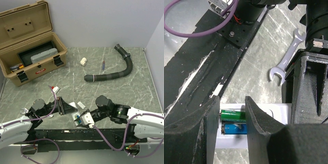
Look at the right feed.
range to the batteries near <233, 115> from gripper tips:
1.6 cm.
